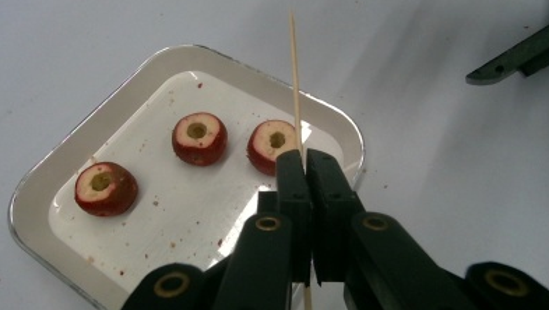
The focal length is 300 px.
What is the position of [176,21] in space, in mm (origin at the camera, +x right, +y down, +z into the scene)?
(-78, -107, 242)

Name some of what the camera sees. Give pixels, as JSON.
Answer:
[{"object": "thin wooden skewer", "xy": [295, 80]}]

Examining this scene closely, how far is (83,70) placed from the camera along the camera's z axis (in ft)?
0.713

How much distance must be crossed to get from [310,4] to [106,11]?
16.8 centimetres

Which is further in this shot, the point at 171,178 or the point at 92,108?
the point at 92,108

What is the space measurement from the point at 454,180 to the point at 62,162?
22.8 centimetres

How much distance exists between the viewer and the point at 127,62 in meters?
0.221

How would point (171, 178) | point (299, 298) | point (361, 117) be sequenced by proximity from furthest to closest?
point (361, 117)
point (171, 178)
point (299, 298)

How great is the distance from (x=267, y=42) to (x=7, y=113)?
185mm

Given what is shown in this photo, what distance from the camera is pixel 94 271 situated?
0.151 metres

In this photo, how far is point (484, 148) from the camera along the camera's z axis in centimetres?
19.0

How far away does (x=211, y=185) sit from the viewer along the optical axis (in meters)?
0.174

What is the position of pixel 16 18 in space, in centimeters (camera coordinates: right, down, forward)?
(-20.8, -11.0, 24.2)

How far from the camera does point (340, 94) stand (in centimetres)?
21.0

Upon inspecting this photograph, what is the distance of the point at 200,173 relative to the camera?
17.7 centimetres

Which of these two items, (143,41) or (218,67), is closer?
(218,67)

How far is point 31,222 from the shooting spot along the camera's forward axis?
0.154 meters

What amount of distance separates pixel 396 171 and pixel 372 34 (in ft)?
0.385
